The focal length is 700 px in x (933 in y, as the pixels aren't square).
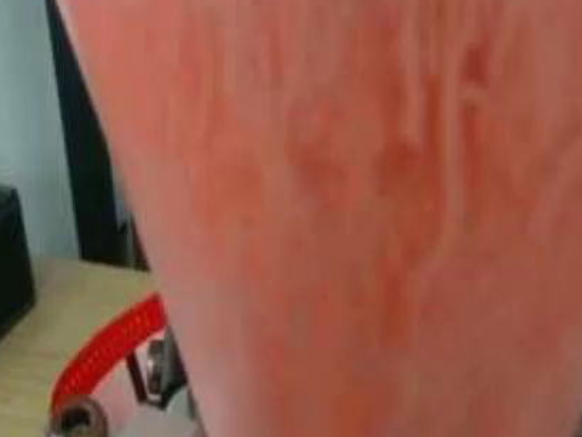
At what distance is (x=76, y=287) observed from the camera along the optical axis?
670 mm

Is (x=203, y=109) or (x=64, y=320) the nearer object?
(x=203, y=109)

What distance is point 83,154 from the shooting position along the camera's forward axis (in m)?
0.842

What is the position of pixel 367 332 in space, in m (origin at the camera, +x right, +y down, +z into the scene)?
(0.006, 0.007, 0.055)

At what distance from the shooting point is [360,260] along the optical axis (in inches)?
2.06

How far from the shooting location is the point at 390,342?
0.182ft

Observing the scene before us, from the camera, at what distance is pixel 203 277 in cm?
5.6

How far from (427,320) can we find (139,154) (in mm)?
25

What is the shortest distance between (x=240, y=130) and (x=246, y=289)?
10 mm

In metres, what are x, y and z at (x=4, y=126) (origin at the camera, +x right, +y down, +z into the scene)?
(-0.344, -0.084, 0.802)

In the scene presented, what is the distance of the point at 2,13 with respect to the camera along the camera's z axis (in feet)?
2.544

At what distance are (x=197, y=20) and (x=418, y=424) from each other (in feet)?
0.102

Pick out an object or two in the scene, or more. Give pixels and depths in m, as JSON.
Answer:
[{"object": "cup", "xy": [415, 136], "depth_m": 0.049}]

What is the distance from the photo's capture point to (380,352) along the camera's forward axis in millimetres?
56

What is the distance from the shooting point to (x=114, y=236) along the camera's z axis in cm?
90.6

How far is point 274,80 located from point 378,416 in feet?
0.078

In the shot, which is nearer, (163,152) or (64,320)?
(163,152)
